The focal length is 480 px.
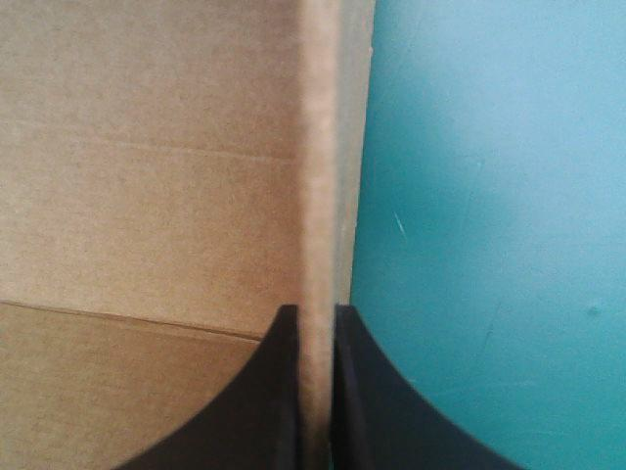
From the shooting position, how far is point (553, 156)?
0.164 meters

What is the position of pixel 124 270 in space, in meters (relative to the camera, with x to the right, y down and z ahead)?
(-0.075, 0.023, 0.194)

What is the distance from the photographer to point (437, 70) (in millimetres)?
165

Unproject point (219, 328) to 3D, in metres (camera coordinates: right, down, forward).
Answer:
(-0.037, 0.046, 0.192)

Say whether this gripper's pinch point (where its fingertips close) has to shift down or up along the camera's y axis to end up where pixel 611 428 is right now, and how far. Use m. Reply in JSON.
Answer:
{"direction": "down", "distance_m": 0.050}

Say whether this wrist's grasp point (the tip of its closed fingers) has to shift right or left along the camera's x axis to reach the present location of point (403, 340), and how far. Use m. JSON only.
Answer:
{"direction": "right", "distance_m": 0.035}

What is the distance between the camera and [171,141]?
0.178m

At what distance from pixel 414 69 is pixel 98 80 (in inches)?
4.43

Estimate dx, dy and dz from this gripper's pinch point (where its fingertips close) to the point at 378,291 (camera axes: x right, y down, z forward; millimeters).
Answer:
(25, -1, 67)

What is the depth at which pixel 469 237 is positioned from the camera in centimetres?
17.7

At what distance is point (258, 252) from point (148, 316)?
56mm

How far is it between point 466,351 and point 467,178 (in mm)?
68

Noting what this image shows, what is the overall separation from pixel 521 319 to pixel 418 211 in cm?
5.6

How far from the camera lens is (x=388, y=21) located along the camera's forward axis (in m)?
0.164

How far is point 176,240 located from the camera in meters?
0.187

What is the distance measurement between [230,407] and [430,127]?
0.125 m

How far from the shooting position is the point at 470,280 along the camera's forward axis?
0.594ft

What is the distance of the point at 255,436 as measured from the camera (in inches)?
2.63

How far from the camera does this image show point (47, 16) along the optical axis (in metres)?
0.172

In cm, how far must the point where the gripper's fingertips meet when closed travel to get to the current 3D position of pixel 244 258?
6.9

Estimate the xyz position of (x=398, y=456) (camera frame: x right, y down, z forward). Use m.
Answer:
(0.011, 0.031, 0.062)

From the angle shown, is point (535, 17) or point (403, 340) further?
point (403, 340)

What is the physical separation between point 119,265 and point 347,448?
5.71 inches
